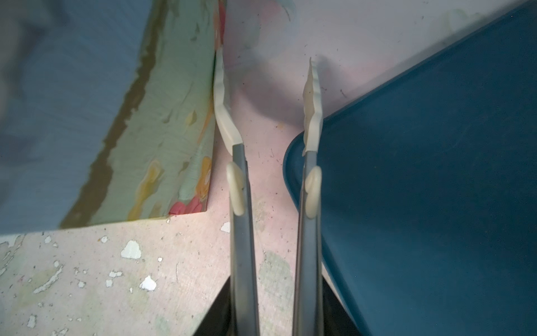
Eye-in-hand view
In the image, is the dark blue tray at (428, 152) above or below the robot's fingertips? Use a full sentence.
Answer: In the image, the dark blue tray at (428, 152) is above the robot's fingertips.
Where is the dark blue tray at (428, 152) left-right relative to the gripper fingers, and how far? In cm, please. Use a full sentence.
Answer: To line the gripper up with the dark blue tray at (428, 152), it needs to move 13.8cm to the right.
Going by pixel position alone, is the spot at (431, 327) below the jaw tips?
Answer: Yes.
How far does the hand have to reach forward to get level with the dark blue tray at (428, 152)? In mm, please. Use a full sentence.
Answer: Measured along the approach axis, the fingertips are short of the dark blue tray at (428, 152) by 95mm.
